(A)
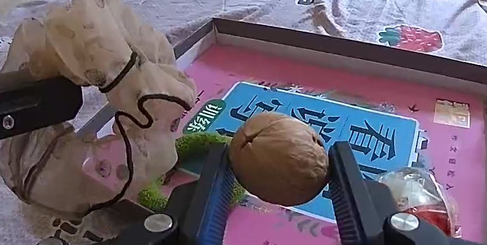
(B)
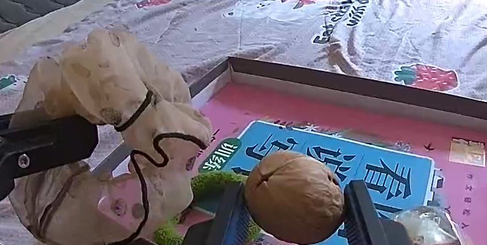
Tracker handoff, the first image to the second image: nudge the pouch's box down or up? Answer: down
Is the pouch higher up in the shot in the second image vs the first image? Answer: no
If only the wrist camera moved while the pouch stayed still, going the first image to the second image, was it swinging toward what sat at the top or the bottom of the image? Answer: the top
